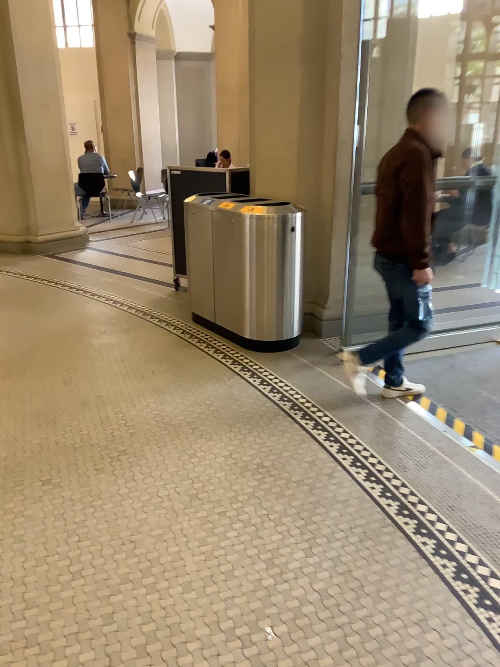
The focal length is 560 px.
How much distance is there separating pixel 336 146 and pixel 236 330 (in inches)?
58.3

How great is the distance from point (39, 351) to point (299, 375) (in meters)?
1.89

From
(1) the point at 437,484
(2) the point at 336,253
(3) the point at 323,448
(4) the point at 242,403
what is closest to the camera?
(1) the point at 437,484

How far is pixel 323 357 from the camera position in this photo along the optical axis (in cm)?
391

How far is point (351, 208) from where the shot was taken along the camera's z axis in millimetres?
4035

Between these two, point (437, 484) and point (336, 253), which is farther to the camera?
point (336, 253)

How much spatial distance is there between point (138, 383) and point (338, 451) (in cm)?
140

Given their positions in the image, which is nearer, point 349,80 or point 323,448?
point 323,448

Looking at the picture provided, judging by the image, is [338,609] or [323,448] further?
[323,448]

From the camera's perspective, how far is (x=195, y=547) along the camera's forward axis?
6.98 feet

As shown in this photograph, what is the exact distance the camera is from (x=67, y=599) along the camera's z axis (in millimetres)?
1895

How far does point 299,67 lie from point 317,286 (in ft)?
5.11

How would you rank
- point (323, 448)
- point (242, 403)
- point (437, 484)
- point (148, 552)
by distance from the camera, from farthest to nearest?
1. point (242, 403)
2. point (323, 448)
3. point (437, 484)
4. point (148, 552)

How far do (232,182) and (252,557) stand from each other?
3.43m

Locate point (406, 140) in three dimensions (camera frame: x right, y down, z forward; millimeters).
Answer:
(797, -979, 2852)

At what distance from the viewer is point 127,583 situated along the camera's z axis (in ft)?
6.42

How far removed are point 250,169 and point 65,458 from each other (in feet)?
9.37

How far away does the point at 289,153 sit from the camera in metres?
4.09

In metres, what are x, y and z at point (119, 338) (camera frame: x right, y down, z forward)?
(-1.00, 0.05, 4.24)

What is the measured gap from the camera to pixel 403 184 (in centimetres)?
278

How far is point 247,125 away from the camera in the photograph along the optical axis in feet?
14.6

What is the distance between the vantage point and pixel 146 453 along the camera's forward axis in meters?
2.74

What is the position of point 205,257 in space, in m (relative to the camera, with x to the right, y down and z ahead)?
(-0.34, -0.55, 4.12)
